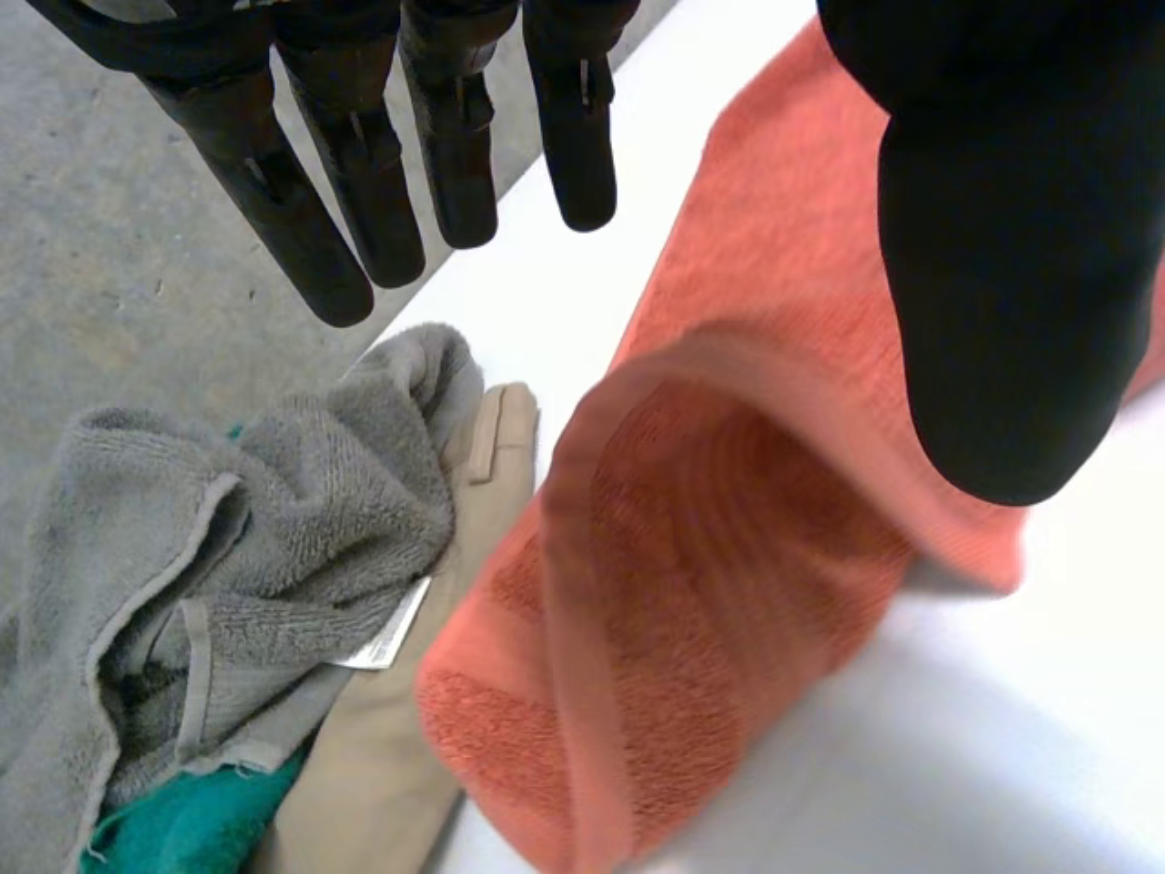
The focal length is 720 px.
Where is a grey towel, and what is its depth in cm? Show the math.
Pixel: (204, 565)
Edge pixels: (190, 426), (277, 765)
Apparent size = √((277 − 190)² + (765 − 426)²) = 350 px
True size ≈ 15.0 cm
Depth = focal length × true size / apparent size = 720 × 15.0 / 350 = 30.9 cm
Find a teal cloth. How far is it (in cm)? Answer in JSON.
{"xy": [201, 823], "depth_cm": 24.3}
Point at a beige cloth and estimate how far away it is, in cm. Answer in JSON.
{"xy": [370, 802], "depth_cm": 24.0}
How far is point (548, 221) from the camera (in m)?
0.553
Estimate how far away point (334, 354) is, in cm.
62.3
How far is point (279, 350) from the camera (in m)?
0.598
